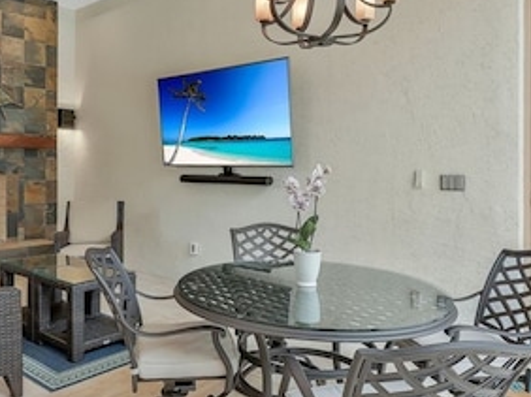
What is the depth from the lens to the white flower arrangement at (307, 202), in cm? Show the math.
Edges: (318, 163), (298, 249)
True size across the view ≈ 37.6 cm
Apparent size = √((318 − 298)² + (249 − 163)²) = 88 px
Focal length ≈ 510 px
Distance from the camera = focal length × true size / apparent size = 510 × 37.6 / 88 = 217.9 cm
